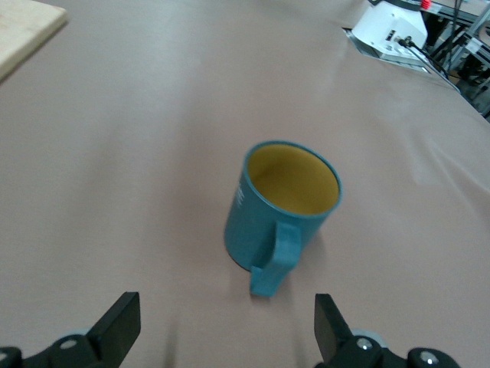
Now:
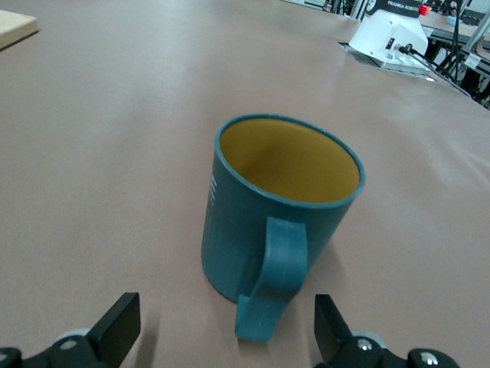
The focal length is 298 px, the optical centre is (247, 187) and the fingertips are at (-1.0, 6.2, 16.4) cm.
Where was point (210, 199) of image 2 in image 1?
[237, 203]
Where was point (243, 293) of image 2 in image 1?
[255, 265]
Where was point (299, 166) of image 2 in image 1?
[299, 177]
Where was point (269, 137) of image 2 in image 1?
[279, 157]
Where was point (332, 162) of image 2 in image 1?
[322, 178]
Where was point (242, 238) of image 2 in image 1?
[258, 232]
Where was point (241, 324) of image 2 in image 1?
[255, 285]
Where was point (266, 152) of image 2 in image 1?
[276, 166]
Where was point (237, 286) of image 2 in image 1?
[251, 261]
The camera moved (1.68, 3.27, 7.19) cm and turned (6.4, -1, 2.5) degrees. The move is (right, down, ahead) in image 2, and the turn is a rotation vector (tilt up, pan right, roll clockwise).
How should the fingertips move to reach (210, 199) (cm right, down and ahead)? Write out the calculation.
In image 1: (237, 203)
Lens distortion: small
Corrected for the turn = (237, 203) rotated by (-6.4, 1, -2.5) degrees = (244, 237)
Parallax in y = 237 - 199 = 38 px
Pixels from centre = 237 - 187 = 50 px
Depth = (focal length × move down - pixels from centre × move ahead) / parallax = (298 × 3.27 - 50 × 7.19) / 38 = (974.46 - 359.5) / 38 = 614.96 / 38 = 16.2 cm
Right of the camera = (x - centre x) × depth / focal length = (210 - 247) × 16.2 / 298 = -2.0 cm
Down from the camera = (y - centre y) × depth / focal length = (199 - 187) × 16.2 / 298 = 0.7 cm
From the fingertips = (right, down, depth) - fingertips = (-2.0, 0.7, 16.2) - (-1.0, 6.2, 16.4) = (-1.0, -5.5, -0.2) cm
Between the fingers? no
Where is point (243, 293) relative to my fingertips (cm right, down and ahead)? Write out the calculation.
In image 1: (255, 265)
Lens distortion: small
Corrected for the turn = (255, 265) rotated by (-6.4, 1, -2.5) degrees = (265, 301)
Parallax in x = 265 - 243 = 22 px
Pixels from centre = 265 - 247 = 18 px
Depth = (focal length × move right - pixels from centre × move ahead) / parallax = (298 × 1.68 - 18 × 7.19) / 22 = (500.64 - 129.42) / 22 = 371.22 / 22 = 16.9 cm
Right of the camera = (x - centre x) × depth / focal length = (243 - 247) × 16.9 / 298 = -0.2 cm
Down from the camera = (y - centre y) × depth / focal length = (293 - 187) × 16.9 / 298 = 6.0 cm
From the fingertips = (right, down, depth) - fingertips = (-0.2, 6.0, 16.9) - (-1.0, 6.2, 16.4) = (0.8, -0.2, 0.5) cm
Between the fingers? yes
